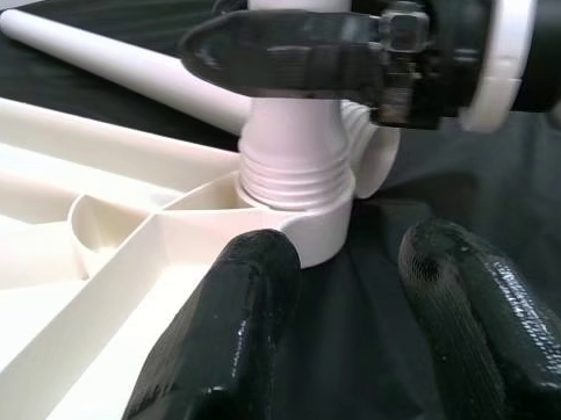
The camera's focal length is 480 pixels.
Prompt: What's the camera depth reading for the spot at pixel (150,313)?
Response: Close to 18.8 centimetres.

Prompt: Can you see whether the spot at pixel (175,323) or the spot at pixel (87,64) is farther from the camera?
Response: Looks like the spot at pixel (87,64).

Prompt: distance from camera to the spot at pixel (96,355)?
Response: The depth is 17.2 centimetres.

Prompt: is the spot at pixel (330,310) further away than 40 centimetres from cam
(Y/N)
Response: N

